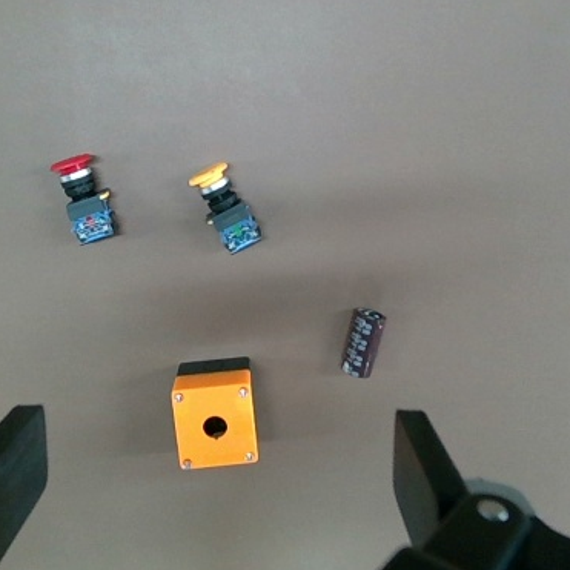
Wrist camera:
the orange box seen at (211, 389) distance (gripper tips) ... 15.1 inches.
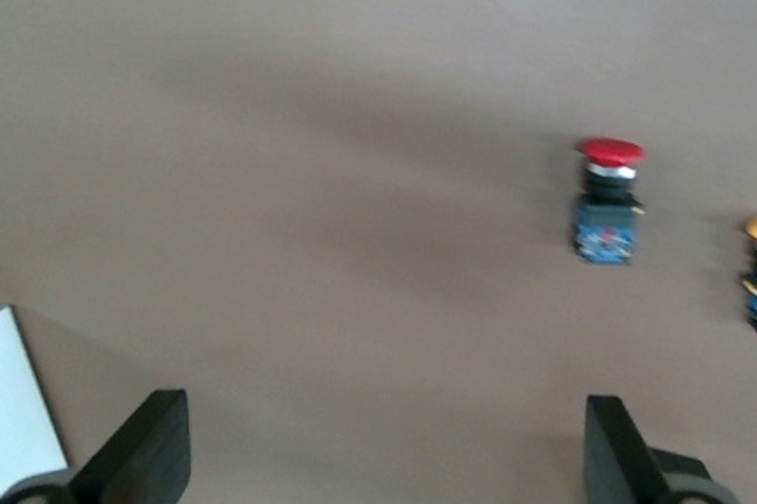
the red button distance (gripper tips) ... 11.7 inches.
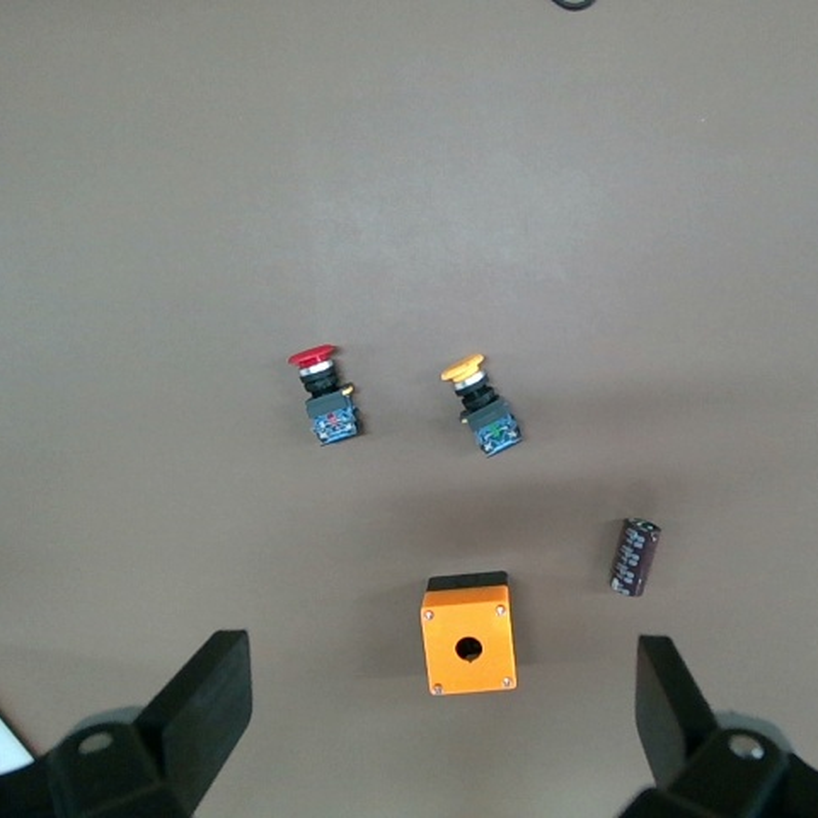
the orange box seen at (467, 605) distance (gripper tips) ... 14.9 inches.
